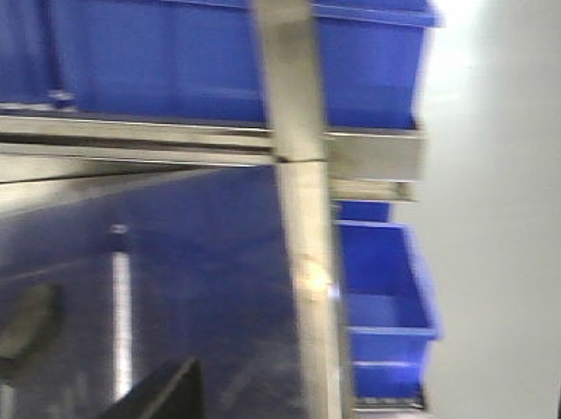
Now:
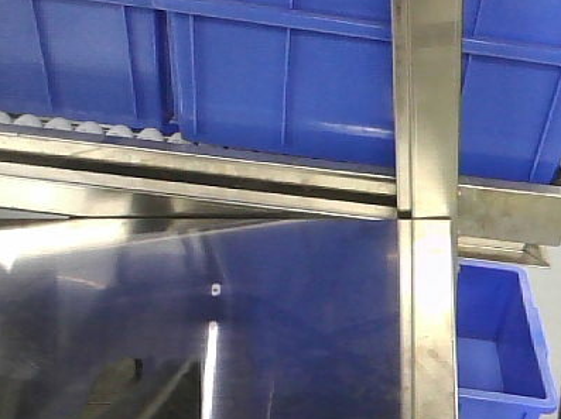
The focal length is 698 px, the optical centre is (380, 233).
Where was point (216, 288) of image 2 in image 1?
[120, 227]
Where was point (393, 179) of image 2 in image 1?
[271, 132]
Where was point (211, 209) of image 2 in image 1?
[108, 167]
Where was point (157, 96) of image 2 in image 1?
[48, 72]
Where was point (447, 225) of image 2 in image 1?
[318, 165]
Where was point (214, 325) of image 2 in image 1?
[120, 254]
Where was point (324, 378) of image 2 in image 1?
[219, 283]
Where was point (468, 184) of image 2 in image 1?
[334, 131]
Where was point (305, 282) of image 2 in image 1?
[199, 217]
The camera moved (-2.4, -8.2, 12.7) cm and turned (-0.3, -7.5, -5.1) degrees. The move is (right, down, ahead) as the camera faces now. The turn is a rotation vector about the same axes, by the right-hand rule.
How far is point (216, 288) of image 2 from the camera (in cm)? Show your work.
In image 1: (120, 227)
Lens distortion: small
Without the rotation = (120, 227) rotated by (0.3, 7.5, 5.1) degrees = (221, 205)
Shift in y = 205 - 288 = -83 px
Pixels from centre = 205 - 233 = -28 px
Depth = (focal length * move down - pixels from centre * move ahead) / shift = (698 * (-8.2) - (-28) * 12.7) / (-83) = (-5723.6 - (-355.6)) / (-83) = -5368 / (-83) = 64.7 cm
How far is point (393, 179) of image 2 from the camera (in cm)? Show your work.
In image 1: (271, 132)
Lens distortion: small
Without the rotation = (271, 132) rotated by (0.3, 7.5, 5.1) degrees = (373, 124)
Shift in y = 124 - 179 = -55 px
Pixels from centre = 124 - 233 = -109 px
Depth = (focal length * move down - pixels from centre * move ahead) / shift = (698 * (-8.2) - (-109) * 12.7) / (-55) = (-5723.6 - (-1384.3)) / (-55) = -4339.3 / (-55) = 78.9 cm
